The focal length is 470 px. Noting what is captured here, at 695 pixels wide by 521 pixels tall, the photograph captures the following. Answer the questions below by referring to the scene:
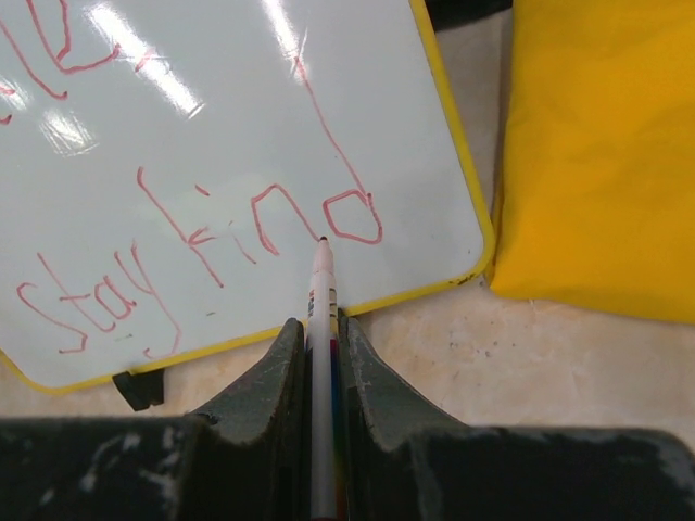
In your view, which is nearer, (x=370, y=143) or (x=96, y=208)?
(x=370, y=143)

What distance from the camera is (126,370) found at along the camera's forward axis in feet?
1.079

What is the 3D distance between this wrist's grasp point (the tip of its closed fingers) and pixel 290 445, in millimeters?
67

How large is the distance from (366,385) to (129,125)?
21.2 cm

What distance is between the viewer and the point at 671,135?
24.2cm

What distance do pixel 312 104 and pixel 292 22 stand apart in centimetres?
3.6

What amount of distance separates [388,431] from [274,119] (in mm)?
193

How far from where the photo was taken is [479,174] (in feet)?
1.056

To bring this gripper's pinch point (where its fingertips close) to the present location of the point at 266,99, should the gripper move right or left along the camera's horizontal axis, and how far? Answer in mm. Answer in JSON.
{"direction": "left", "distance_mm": 33}

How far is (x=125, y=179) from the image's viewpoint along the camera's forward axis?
0.842 feet

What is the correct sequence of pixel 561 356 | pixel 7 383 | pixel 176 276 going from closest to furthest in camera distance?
pixel 561 356
pixel 176 276
pixel 7 383

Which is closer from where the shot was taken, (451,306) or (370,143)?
(370,143)

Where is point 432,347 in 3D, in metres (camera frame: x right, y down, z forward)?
(0.052, 0.053, 0.288)

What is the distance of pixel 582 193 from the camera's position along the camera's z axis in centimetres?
24.9

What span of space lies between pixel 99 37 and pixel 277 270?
0.147m

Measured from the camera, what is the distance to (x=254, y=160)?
0.242 m

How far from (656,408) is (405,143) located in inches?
7.37

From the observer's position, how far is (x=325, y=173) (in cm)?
24.1

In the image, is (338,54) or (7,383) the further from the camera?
(7,383)

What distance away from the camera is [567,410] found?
25.4 centimetres

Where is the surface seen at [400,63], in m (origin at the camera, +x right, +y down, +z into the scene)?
(0.024, -0.089, 0.212)

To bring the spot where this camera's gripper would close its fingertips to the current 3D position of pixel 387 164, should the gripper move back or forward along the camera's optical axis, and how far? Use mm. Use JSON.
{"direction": "forward", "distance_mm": 86}

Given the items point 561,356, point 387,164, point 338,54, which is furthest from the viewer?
point 561,356

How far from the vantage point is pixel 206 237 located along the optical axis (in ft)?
0.881

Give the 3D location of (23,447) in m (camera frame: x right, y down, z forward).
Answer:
(-0.023, 0.013, 0.032)

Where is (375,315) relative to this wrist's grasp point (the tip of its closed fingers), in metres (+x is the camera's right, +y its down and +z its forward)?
(0.025, 0.014, 0.158)

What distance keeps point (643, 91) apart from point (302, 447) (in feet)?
0.867
